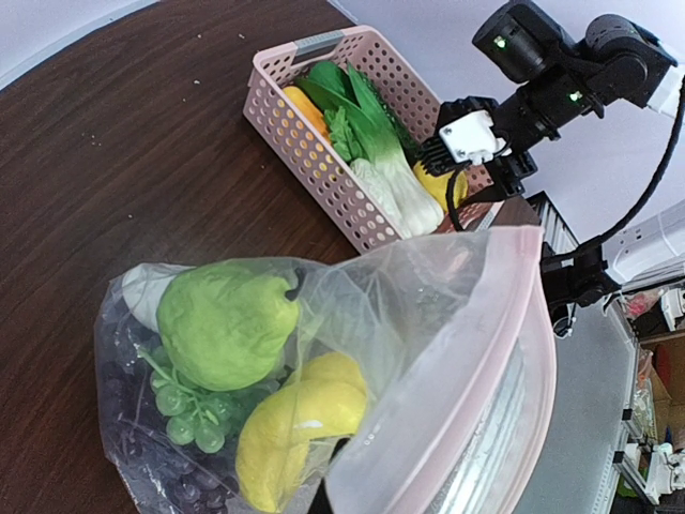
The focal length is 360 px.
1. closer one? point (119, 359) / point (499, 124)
That's point (119, 359).
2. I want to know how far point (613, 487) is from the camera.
Roughly 57.4 cm from the viewpoint.
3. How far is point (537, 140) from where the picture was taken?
The camera is 31.6 cm from point (537, 140).
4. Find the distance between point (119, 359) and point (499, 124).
I get 40.4 cm.
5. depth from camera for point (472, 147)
Its depth is about 31.2 cm.
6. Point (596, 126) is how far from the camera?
Its depth is about 50.4 cm.
